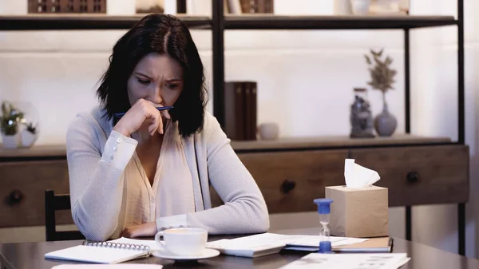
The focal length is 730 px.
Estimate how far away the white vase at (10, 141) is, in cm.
288.9
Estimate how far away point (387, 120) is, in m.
3.32
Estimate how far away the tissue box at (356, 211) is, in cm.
156.7
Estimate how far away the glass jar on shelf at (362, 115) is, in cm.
325.4
